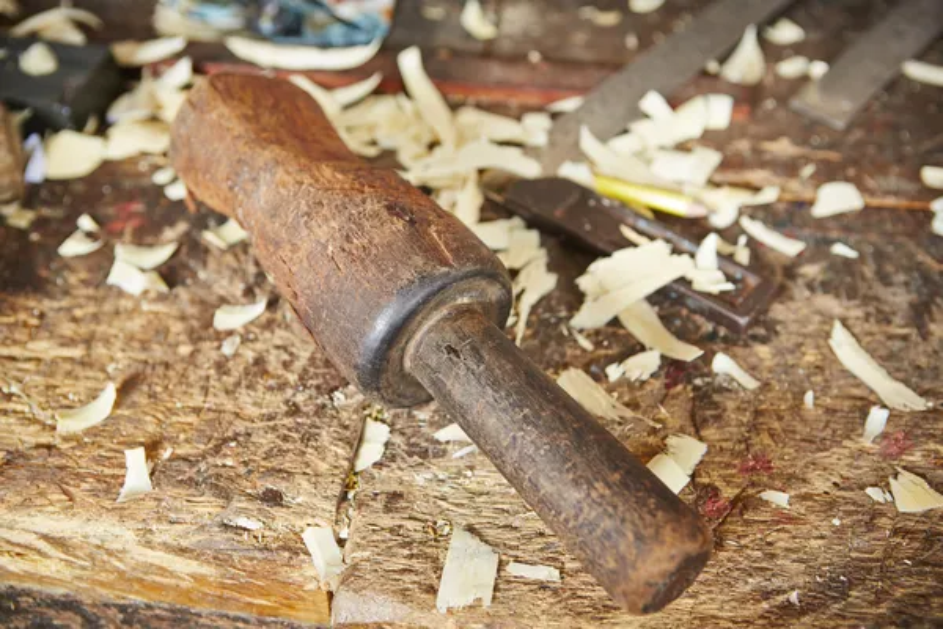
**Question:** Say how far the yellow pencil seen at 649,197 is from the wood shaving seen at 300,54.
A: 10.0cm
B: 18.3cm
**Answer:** B

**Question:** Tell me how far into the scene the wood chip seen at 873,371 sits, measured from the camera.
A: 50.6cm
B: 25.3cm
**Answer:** A

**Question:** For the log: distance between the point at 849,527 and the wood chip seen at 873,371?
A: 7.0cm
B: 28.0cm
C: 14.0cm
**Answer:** A

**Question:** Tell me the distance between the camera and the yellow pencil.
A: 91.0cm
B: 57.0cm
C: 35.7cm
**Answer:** B

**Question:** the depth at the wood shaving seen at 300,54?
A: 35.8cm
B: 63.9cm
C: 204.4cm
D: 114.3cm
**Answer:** B

